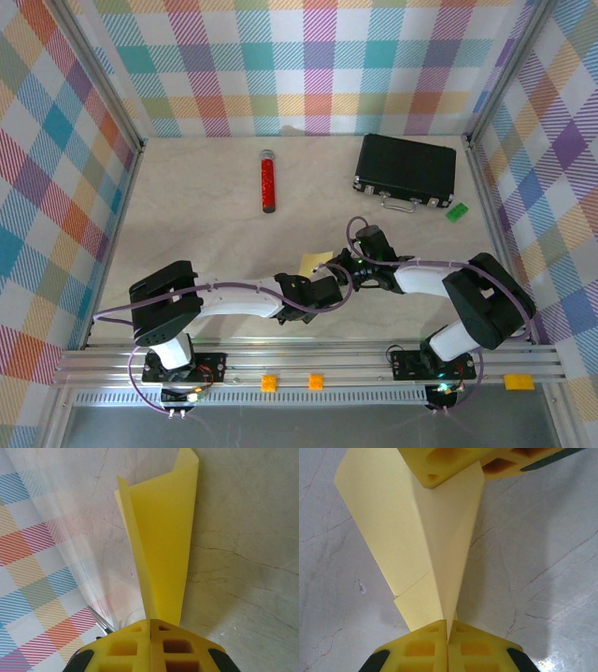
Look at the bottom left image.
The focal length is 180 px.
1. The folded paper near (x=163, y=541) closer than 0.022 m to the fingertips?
No
